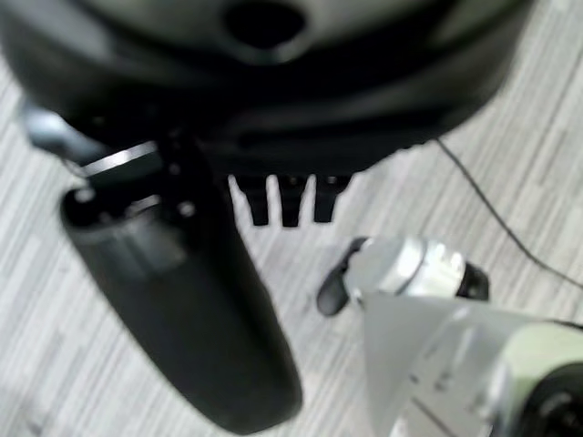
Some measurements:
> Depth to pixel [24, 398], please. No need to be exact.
69 cm
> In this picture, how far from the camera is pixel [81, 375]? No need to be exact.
67 cm
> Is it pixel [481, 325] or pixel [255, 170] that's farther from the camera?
pixel [481, 325]
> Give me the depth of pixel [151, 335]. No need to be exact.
8 cm
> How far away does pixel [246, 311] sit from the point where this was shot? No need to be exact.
8 cm
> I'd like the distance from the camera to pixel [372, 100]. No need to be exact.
6 cm
